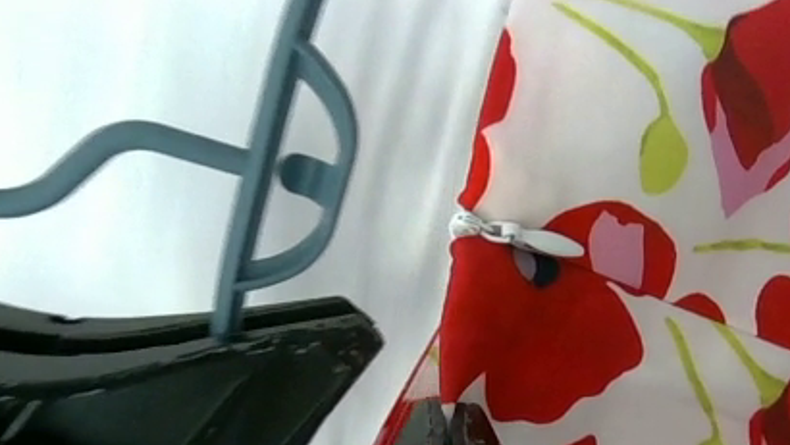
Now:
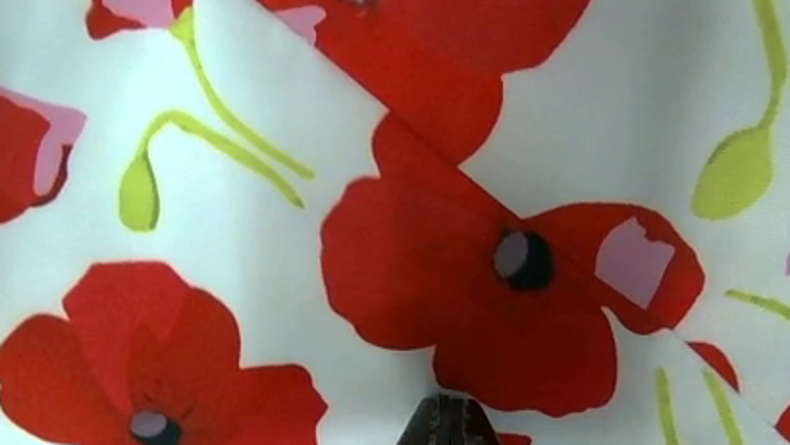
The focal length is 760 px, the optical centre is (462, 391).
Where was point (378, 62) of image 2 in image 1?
out of view
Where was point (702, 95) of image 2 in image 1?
out of view
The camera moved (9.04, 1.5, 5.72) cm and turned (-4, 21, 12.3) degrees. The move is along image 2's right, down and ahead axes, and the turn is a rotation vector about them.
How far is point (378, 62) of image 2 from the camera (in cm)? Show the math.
Same point in image 1: out of view, so can't triangulate
Depth ≈ 13.5 cm
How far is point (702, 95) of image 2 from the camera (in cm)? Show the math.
Same point in image 1: out of view, so can't triangulate
Depth ≈ 13.1 cm
